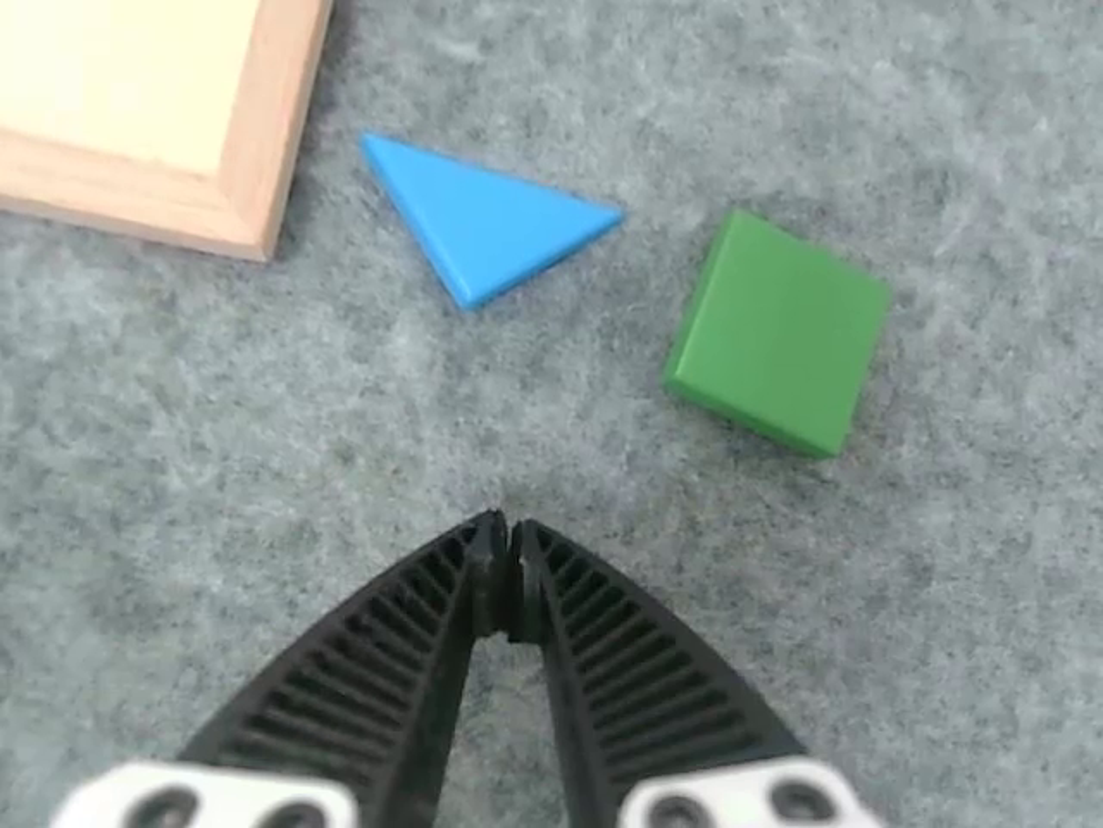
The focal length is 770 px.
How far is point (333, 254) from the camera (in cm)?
13.8
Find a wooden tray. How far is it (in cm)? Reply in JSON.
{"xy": [150, 112], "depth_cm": 13.2}
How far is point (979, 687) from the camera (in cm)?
15.3
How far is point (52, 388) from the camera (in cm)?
12.7
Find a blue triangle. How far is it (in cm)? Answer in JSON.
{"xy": [488, 228], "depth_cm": 13.6}
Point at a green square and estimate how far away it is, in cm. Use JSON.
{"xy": [779, 332], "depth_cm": 14.3}
